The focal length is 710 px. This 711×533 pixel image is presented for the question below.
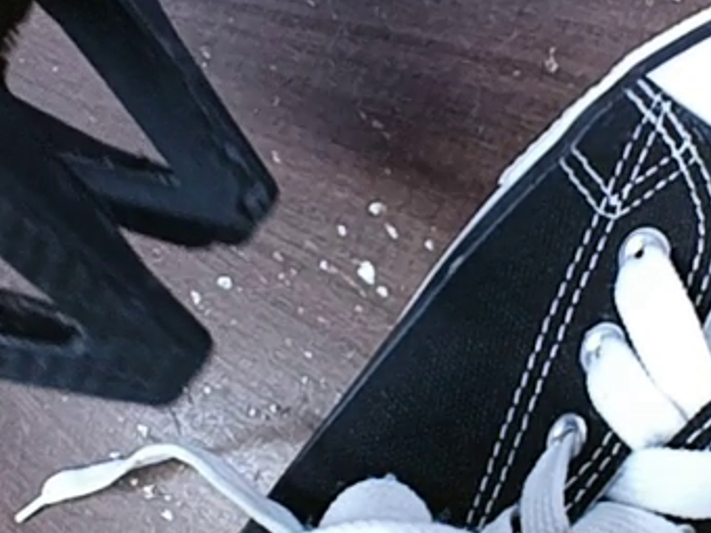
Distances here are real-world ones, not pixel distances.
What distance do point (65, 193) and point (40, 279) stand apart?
10mm

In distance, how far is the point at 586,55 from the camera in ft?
0.507

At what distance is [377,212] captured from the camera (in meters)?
0.170

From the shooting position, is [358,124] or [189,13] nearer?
[358,124]

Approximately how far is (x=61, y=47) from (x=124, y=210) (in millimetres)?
146

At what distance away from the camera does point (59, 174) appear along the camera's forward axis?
0.073 metres

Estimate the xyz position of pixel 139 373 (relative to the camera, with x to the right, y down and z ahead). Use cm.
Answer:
(-2.7, 1.4, 8.6)

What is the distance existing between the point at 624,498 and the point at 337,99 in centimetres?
12.3

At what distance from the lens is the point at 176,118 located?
0.352 feet

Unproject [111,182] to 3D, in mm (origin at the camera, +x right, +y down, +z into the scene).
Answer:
(-42, -14, 116)

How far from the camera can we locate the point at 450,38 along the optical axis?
0.169 meters

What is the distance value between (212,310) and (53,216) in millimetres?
116

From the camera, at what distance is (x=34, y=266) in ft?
0.240

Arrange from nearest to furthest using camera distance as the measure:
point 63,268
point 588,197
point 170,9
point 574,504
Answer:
point 63,268 → point 574,504 → point 588,197 → point 170,9

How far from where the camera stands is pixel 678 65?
114 millimetres

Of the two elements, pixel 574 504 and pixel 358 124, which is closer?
pixel 574 504

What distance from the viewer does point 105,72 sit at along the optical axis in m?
0.105

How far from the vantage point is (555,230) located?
0.399 ft

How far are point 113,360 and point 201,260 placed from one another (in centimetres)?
10.6

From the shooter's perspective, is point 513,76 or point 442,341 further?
point 513,76

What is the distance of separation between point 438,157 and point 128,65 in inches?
3.27

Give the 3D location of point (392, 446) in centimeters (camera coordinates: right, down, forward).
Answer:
(0.7, 3.4, 13.0)

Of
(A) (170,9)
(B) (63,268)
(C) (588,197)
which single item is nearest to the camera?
(B) (63,268)
